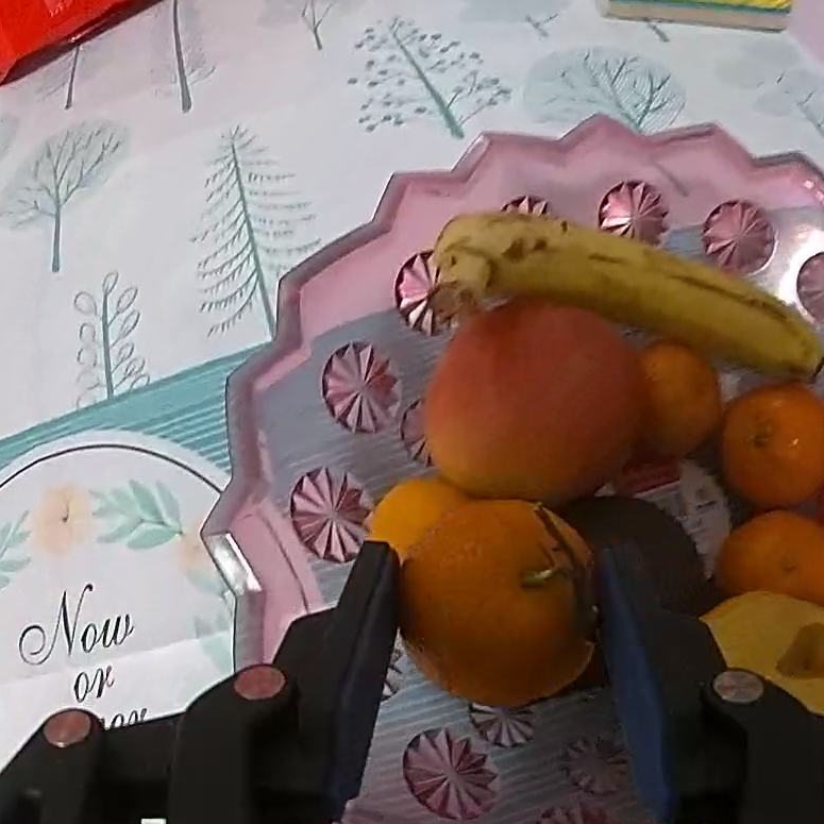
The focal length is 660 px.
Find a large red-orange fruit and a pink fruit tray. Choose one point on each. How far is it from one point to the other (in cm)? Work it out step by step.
Large red-orange fruit: at (533, 401), depth ≈ 17.8 cm
Pink fruit tray: at (323, 326), depth ≈ 19.7 cm
Difference in the image plane ≈ 6.7 cm
Depth difference = 19.7 − 17.8 = 1.9 cm
Straight-line distance = √(difference in the image plane² + depth difference²) = √(6.7² + 1.9²) = 7.0 cm
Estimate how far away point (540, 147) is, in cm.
22.4
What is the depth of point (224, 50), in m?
0.359
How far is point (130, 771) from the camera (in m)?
0.064
